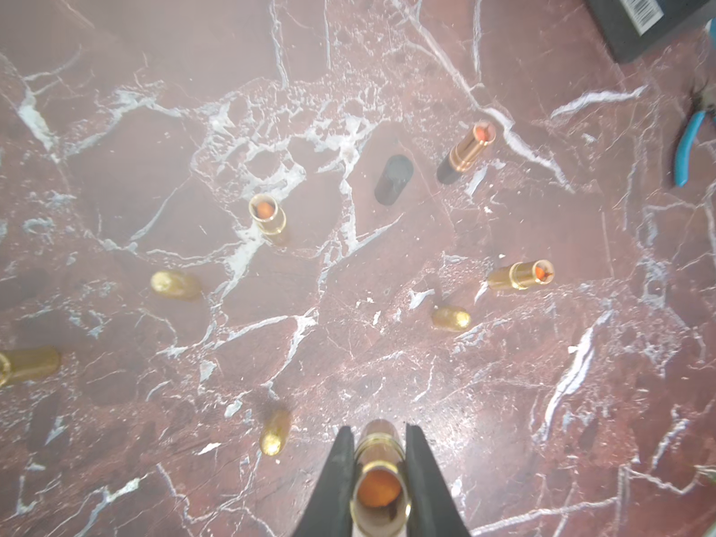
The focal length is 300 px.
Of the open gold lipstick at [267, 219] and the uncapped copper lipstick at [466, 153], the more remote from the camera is the uncapped copper lipstick.
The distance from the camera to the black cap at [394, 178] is 21 cm.
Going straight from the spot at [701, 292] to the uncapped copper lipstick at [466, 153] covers 30 cm.
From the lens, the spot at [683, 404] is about 26 cm away.
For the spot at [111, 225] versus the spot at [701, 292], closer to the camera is the spot at [111, 225].
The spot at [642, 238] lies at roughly 28 cm from the camera.
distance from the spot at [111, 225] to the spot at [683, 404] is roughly 51 cm
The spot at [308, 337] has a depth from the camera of 23 cm.
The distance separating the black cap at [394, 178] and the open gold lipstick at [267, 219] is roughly 9 cm.
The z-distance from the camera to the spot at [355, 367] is 23 cm.
